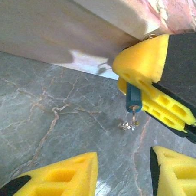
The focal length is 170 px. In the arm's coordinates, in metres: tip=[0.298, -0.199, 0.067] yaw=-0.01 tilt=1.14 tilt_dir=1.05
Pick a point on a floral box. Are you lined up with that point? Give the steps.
Floral box: pixel (72, 27)
Where the gripper would land if it went straight down: (70, 161)
Offset right in the image ~ -0.040 m
Offset up in the image ~ 0.069 m
Image right, in the arm's axes = (cos(yaw), sin(yaw)) = (cos(-0.01), sin(-0.01)) = (1.000, -0.010)
Image up, in the arm's axes = (-sin(yaw), cos(yaw)) = (0.010, 1.000)
Move = offset right * image right + offset up * image up = -0.040 * (1.000, -0.010) + 0.069 * (0.010, 1.000) = (-0.039, 0.069) m
Target = tip + move = (0.298, -0.199) + (-0.039, 0.069) = (0.259, -0.130) m
Length of the move = sqrt((-0.039)**2 + 0.069**2) = 0.079 m
Lined up (within 0.02 m)? 0.079 >= 0.02, so no
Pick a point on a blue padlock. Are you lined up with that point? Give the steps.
Blue padlock: pixel (133, 97)
Where the gripper would land if it went straight down: (70, 161)
Offset right in the image ~ 0.008 m
Offset up in the image ~ 0.036 m
Image right, in the arm's axes = (cos(yaw), sin(yaw)) = (cos(-0.01), sin(-0.01)) = (1.000, -0.010)
Image up, in the arm's axes = (-sin(yaw), cos(yaw)) = (0.010, 1.000)
Move = offset right * image right + offset up * image up = 0.008 * (1.000, -0.010) + 0.036 * (0.010, 1.000) = (0.008, 0.036) m
Target = tip + move = (0.298, -0.199) + (0.008, 0.036) = (0.306, -0.163) m
Length of the move = sqrt(0.008**2 + 0.036**2) = 0.037 m
Lined up (within 0.02 m)? 0.037 >= 0.02, so no
